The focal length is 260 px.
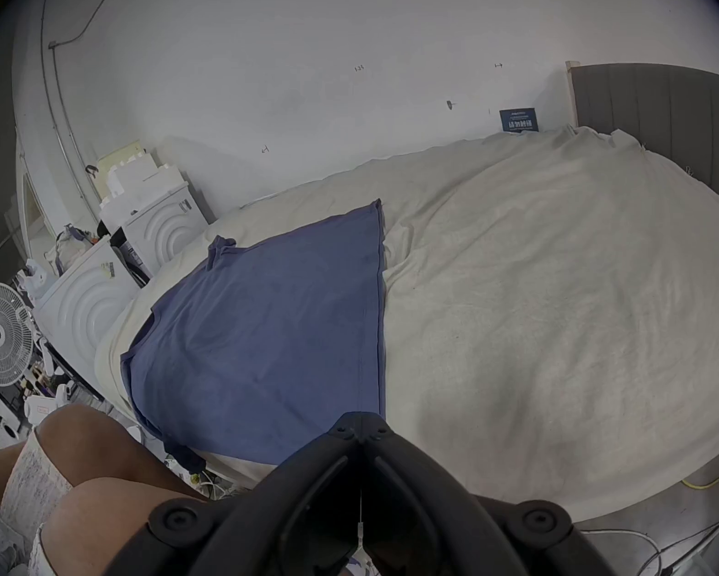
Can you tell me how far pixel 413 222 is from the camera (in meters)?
0.431

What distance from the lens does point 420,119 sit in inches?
39.88

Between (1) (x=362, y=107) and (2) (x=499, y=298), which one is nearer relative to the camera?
(2) (x=499, y=298)

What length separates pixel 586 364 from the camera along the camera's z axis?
0.158m

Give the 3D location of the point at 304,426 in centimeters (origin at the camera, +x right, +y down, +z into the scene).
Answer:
(-5.3, 13.0, 21.9)

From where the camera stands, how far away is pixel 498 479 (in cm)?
13.2

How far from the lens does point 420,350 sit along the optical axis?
0.237 metres

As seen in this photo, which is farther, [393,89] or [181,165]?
[181,165]

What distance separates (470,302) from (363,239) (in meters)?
0.231

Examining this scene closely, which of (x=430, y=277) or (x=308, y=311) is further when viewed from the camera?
(x=308, y=311)

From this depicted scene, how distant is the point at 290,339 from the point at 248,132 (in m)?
1.404

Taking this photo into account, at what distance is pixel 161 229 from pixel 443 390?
161.4 cm

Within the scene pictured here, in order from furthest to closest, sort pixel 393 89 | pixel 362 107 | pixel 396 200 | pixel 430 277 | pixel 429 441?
pixel 362 107 > pixel 393 89 > pixel 396 200 > pixel 430 277 > pixel 429 441

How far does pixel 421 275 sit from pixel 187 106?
70.51 inches

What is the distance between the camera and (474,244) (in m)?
0.327

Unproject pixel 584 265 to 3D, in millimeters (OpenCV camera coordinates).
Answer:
(263, -30, 230)

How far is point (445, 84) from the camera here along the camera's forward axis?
0.877m

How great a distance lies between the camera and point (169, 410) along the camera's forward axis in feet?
1.045

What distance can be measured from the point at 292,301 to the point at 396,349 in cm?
18.8

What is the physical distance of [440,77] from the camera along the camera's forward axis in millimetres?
864

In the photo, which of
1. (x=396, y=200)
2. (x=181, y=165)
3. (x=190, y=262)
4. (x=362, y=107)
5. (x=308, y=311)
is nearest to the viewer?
(x=308, y=311)

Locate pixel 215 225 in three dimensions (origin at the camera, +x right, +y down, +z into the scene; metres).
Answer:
(-0.764, -0.336, 1.223)

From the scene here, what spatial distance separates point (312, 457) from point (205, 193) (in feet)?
6.358
